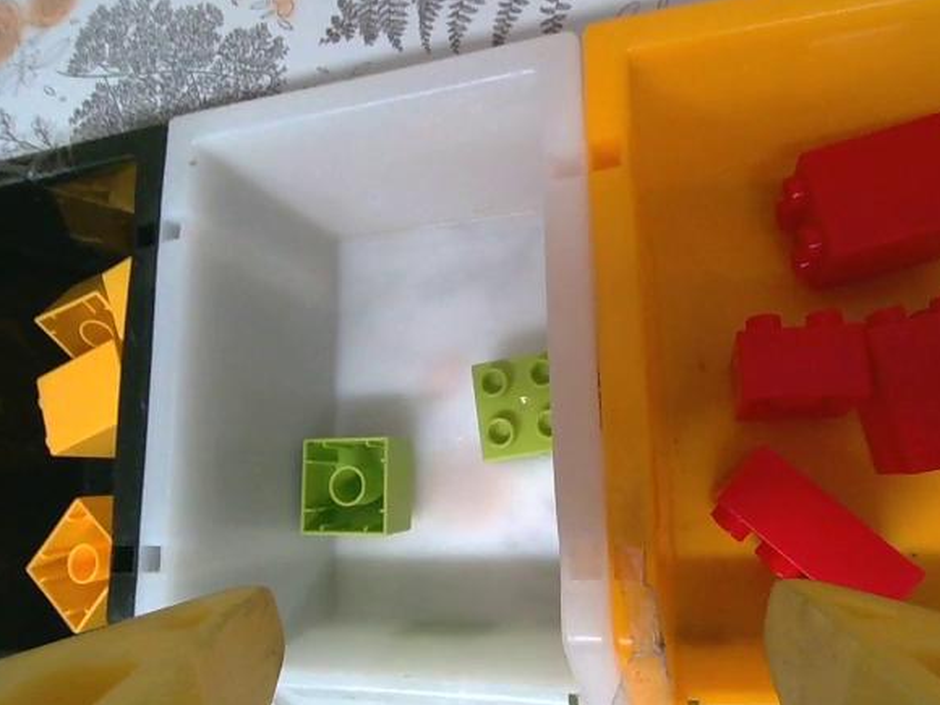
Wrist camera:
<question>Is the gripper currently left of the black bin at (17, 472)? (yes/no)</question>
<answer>no</answer>
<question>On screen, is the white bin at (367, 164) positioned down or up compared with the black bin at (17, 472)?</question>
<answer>up</answer>
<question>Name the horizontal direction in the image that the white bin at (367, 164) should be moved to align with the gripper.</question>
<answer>right</answer>
